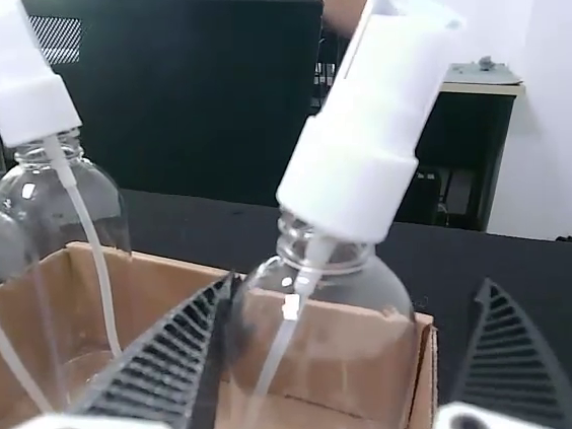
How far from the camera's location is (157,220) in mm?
338

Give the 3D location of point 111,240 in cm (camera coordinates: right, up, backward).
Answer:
(-5.9, -0.9, -15.7)

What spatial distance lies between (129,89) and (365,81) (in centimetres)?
67.2

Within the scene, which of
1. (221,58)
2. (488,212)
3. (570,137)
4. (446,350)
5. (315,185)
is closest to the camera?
(315,185)

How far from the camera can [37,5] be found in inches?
25.59

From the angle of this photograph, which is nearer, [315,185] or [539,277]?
[315,185]

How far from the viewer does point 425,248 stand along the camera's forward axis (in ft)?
0.948

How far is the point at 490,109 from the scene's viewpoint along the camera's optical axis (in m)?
1.486

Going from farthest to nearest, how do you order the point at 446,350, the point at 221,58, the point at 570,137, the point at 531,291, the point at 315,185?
the point at 570,137 → the point at 221,58 → the point at 531,291 → the point at 446,350 → the point at 315,185

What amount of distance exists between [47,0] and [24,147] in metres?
0.630

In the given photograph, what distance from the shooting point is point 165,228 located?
32.6cm

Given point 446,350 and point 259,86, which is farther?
point 259,86

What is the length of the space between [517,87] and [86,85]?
1.291 metres

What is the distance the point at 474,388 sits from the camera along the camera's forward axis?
8.2cm

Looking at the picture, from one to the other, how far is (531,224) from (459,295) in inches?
56.93

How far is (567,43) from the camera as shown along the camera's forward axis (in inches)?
52.86

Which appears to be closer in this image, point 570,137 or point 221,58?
point 221,58

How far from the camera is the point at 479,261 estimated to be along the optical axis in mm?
277

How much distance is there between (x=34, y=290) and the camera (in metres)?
0.132

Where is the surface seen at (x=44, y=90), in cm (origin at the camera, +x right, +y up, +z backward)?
(-7.1, 3.6, -13.6)

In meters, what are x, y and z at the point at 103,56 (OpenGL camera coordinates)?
(-0.266, 0.231, -0.674)

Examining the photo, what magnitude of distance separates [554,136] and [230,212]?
1.380 meters
